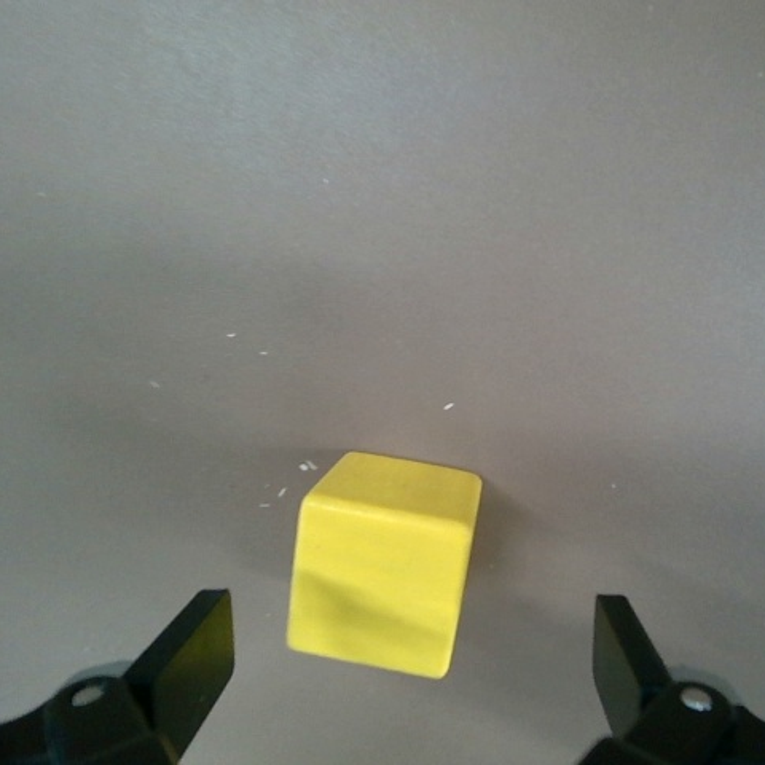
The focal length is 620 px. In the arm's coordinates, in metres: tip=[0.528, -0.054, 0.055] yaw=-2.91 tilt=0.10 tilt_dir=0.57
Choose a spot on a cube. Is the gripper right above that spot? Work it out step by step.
Cube: at (384, 563)
Spot straight below the gripper: (423, 593)
Offset right in the picture ≈ -0.011 m
Offset up in the picture ≈ 0.009 m
Picture right, in the arm's axes = (cos(yaw), sin(yaw)) = (cos(-2.91), sin(-2.91)) = (-0.973, -0.230)
Picture up, in the arm's axes = (-sin(yaw), cos(yaw)) = (0.230, -0.973)
Move = offset right · picture right + offset up · picture up = -0.011 · (-0.973, -0.230) + 0.009 · (0.230, -0.973) = (0.013, -0.006) m
Goal = tip + move = (0.528, -0.054) + (0.013, -0.006) = (0.541, -0.060) m
Distance to move = √(0.013² + (-0.006)²) = 0.014 m
Lined up (within 0.02 m)? 0.014 < 0.02, so yes
